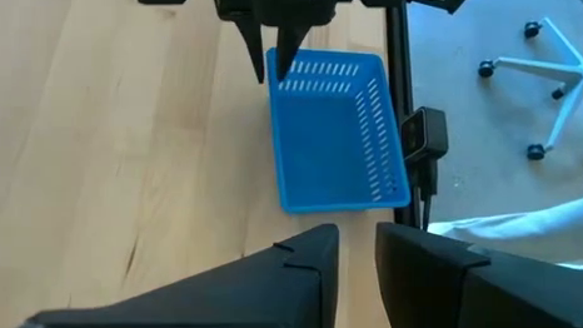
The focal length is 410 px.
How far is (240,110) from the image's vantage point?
42.5 cm

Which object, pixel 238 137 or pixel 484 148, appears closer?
pixel 238 137

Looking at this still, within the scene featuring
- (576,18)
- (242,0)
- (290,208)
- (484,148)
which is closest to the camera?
(242,0)

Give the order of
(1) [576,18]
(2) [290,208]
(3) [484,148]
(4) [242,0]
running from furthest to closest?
(1) [576,18] > (3) [484,148] > (2) [290,208] > (4) [242,0]

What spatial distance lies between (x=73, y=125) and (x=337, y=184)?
0.817 ft

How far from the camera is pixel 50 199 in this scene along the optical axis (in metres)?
0.342

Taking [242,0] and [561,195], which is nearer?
[242,0]

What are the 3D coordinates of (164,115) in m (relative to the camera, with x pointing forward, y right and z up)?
(0.398, -0.121, 0.046)

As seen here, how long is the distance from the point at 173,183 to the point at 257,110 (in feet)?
0.381

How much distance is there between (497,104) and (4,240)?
1.545 m

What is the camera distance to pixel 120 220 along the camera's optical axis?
13.83 inches

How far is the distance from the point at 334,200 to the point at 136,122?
0.665 ft

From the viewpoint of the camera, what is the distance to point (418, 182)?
1.337 feet

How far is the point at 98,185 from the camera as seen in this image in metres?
0.357

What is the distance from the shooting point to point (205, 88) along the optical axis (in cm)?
42.2

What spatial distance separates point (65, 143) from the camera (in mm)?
362

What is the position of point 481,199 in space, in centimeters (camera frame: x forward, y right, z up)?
(128.3, 62.0, -11.7)

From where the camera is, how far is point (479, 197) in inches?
50.56

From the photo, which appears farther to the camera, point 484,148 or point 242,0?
point 484,148

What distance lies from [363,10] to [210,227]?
334mm

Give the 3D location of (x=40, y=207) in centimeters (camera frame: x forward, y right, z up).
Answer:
(33.8, -20.3, -3.5)

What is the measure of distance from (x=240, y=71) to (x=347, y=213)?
188 millimetres

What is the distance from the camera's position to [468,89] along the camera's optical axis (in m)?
1.456
